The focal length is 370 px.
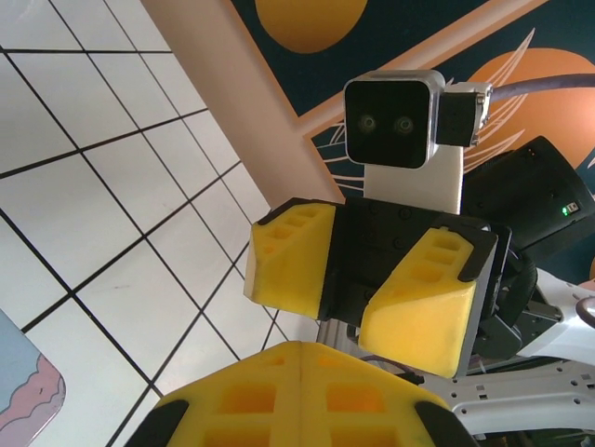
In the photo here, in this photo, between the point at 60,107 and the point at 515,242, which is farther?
the point at 60,107

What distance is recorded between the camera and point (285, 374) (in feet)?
0.24

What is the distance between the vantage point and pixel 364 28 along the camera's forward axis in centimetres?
56.5

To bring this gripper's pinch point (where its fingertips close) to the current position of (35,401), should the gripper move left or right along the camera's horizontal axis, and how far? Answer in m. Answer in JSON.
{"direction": "left", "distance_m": 0.123}

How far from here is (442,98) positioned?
16.2cm

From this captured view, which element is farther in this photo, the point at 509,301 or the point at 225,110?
the point at 225,110

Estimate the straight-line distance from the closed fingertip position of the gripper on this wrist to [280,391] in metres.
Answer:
0.03

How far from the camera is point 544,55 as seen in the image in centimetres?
52.9

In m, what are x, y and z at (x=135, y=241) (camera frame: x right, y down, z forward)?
(-0.157, 0.016, 0.359)

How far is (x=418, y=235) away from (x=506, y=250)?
4.0 cm

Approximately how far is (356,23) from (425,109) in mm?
485

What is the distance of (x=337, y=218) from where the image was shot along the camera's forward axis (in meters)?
0.18

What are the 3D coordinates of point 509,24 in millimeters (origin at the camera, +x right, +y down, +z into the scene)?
(308, -288, 523)

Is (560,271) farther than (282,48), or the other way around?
(560,271)

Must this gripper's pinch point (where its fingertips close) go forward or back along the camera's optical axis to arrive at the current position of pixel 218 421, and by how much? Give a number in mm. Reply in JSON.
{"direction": "back", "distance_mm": 35}

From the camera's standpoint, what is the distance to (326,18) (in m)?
0.57

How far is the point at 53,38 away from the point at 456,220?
16.84 inches

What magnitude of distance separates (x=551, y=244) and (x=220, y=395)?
240 millimetres

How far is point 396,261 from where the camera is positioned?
183 mm

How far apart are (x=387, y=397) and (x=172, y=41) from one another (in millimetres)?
661

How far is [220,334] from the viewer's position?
0.41m

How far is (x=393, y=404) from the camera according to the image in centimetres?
6.3

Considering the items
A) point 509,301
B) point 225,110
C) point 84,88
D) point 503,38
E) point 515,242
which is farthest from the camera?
point 225,110

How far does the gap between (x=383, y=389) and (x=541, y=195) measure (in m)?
0.20

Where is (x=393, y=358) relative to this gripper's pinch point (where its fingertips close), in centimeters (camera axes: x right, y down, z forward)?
(2.9, 0.7, 2.0)

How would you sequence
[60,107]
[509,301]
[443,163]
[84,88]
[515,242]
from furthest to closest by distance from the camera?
[84,88]
[60,107]
[509,301]
[515,242]
[443,163]

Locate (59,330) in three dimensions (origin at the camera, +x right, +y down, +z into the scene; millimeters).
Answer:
(-172, 76, 264)
